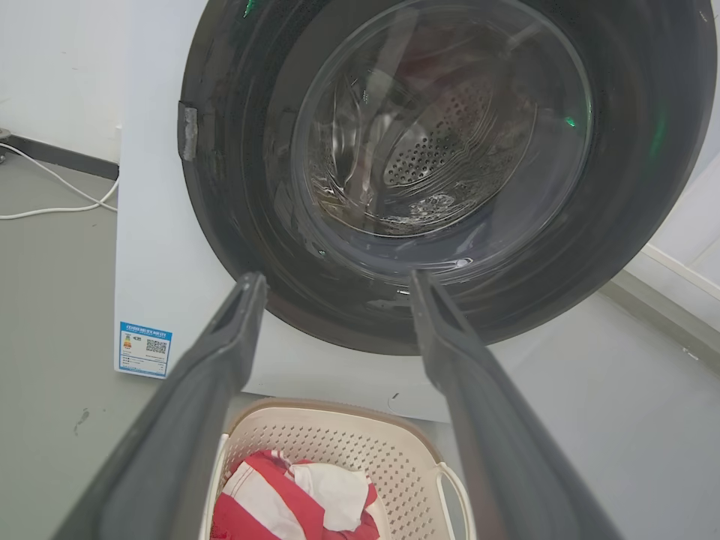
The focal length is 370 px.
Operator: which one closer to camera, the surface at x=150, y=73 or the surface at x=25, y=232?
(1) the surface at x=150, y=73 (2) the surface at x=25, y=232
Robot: 1
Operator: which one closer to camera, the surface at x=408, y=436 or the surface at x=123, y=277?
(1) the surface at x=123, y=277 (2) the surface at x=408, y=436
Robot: 1
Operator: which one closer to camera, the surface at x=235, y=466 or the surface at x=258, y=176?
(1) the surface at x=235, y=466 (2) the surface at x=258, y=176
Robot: 2
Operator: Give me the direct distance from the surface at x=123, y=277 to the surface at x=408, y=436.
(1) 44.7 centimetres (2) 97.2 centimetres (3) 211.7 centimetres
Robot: 1
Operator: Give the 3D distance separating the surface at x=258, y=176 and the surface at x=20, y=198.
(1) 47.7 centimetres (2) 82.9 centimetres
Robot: 2
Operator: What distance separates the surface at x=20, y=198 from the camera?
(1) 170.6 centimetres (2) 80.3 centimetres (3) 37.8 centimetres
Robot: 2
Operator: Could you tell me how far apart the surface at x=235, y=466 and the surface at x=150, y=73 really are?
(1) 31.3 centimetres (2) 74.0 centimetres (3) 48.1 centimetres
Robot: 3
